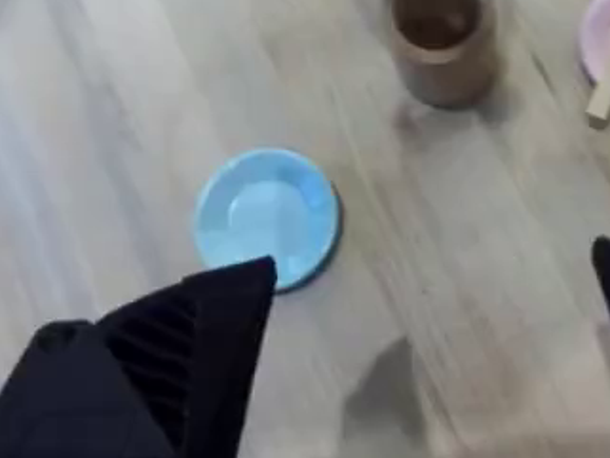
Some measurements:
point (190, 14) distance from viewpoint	43 cm
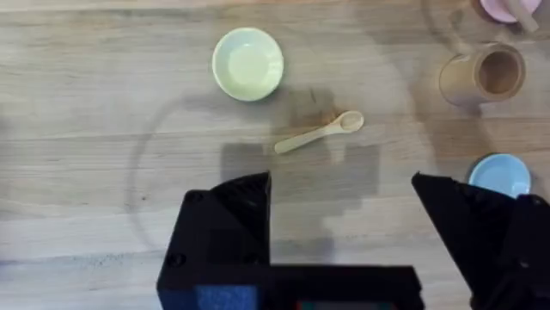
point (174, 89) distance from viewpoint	36 cm
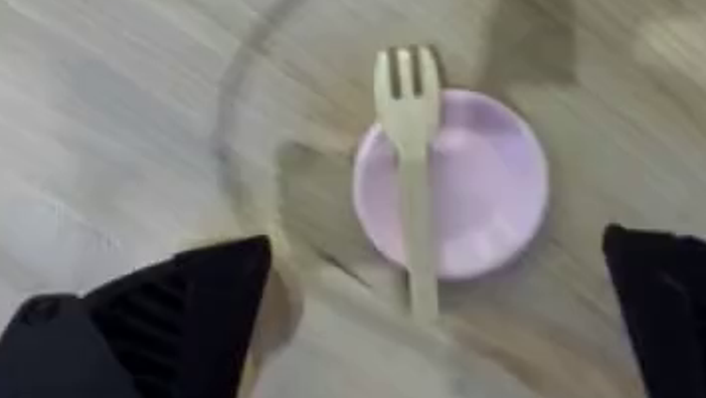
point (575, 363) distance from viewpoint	32 cm
